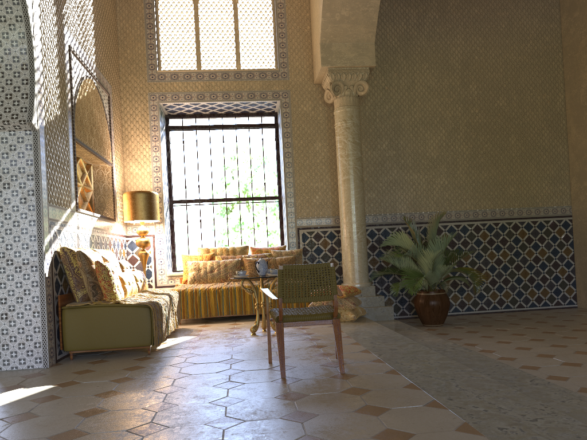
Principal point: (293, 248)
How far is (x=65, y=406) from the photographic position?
4.75m

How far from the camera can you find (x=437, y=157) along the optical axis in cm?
1235

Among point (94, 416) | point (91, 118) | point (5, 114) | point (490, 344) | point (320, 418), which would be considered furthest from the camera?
point (91, 118)

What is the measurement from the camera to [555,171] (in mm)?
12649

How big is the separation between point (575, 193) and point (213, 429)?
11788 millimetres

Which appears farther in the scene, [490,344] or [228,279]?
[228,279]

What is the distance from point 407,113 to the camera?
12299 mm

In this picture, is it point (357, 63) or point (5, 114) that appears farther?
point (357, 63)

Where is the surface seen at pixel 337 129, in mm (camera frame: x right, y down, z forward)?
(981, -2654, 11356)

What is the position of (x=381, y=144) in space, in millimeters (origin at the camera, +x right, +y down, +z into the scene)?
(2119, -2512, 12222)

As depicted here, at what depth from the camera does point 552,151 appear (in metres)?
12.6

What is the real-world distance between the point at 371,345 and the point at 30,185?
503cm

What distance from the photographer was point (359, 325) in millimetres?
9064

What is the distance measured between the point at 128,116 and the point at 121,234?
9.13ft

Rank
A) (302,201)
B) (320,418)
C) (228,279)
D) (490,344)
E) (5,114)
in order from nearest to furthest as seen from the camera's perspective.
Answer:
(320,418) < (5,114) < (490,344) < (228,279) < (302,201)

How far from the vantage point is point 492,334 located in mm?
9459

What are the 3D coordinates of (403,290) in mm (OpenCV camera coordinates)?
(2655, 1021, 12212)

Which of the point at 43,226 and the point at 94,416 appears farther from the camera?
the point at 43,226

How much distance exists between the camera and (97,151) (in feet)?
31.1

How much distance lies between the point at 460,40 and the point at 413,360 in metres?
9.54

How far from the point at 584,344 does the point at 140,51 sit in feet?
35.5

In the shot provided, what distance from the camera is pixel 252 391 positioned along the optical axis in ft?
16.3

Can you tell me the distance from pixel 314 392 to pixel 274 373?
962 mm
